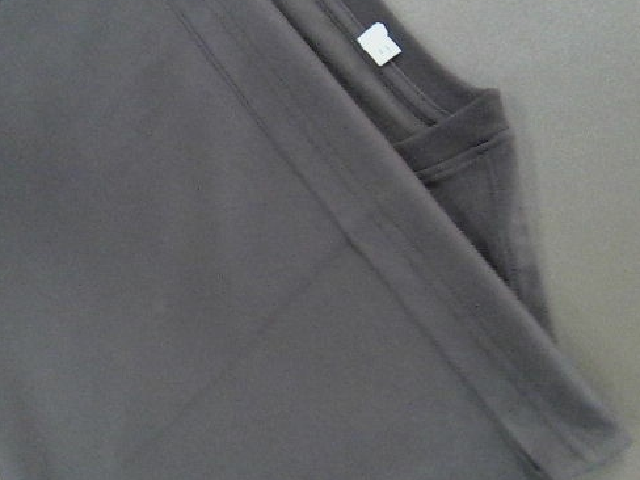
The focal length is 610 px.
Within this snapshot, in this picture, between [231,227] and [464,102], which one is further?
[231,227]

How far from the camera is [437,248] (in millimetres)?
271

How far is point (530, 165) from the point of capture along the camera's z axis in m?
0.27

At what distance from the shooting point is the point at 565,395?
25.1cm

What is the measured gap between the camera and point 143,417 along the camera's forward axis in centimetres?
32.2

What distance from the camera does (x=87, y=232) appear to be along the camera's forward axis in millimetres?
343

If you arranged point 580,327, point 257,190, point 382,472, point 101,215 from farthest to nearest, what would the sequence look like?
point 101,215 > point 257,190 > point 382,472 > point 580,327

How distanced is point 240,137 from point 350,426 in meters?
0.15

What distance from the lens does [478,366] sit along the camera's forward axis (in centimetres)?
26.6

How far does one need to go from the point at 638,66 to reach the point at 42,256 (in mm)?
321

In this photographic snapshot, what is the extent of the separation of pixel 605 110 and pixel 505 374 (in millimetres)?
118

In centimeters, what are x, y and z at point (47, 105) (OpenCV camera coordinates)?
(-16.0, -7.9, 35.2)

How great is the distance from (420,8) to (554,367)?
17.1 centimetres

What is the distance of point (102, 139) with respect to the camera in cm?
34.0

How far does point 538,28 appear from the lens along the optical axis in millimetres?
270

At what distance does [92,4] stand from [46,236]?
137mm

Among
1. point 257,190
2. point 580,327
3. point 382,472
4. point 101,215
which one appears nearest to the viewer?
point 580,327

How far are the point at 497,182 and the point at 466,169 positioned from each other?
1.5 centimetres

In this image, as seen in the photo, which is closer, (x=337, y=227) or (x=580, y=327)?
(x=580, y=327)

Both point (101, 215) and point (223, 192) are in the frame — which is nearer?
point (223, 192)

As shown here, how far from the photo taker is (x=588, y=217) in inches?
10.21

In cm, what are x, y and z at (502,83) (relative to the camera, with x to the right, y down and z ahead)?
(8.0, -6.9, 27.3)

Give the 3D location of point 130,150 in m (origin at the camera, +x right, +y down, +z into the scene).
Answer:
(-0.105, -0.050, 0.333)
